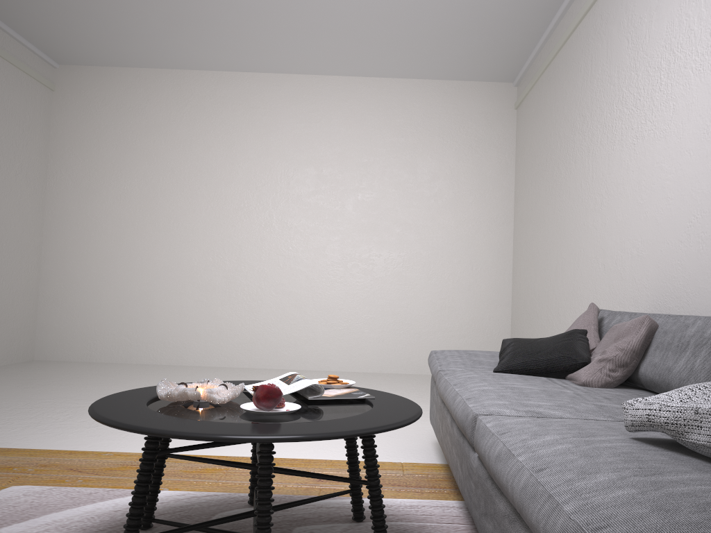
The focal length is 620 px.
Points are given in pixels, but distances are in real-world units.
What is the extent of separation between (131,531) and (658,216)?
283cm

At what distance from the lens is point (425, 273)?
6.63 metres

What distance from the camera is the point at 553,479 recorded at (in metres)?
1.15

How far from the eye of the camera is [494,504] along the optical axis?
1513mm

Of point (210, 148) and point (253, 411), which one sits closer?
point (253, 411)

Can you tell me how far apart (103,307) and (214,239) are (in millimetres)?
1381

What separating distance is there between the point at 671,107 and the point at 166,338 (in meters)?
5.34

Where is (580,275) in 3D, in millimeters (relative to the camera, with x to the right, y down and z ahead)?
(1441, 57, 4416)

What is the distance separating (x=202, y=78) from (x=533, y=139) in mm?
3616

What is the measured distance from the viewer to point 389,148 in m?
6.70

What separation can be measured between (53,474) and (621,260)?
124 inches

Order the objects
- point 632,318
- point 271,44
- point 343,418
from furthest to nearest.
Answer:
1. point 271,44
2. point 632,318
3. point 343,418

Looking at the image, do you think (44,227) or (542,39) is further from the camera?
(44,227)

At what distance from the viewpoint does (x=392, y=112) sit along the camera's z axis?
6.73 m

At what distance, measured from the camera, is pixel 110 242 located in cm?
662

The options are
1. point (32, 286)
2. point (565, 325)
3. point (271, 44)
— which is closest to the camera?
point (565, 325)

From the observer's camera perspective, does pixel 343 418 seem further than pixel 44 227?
No

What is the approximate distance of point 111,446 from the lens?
9.92 ft

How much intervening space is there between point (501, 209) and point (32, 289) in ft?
16.6

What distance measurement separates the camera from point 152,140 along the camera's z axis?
21.9 feet

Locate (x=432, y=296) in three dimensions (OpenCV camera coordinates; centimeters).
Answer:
(57, 32, 662)

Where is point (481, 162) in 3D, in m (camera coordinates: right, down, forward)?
(1.10, -1.14, 6.70)

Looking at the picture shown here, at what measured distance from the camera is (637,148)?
353cm
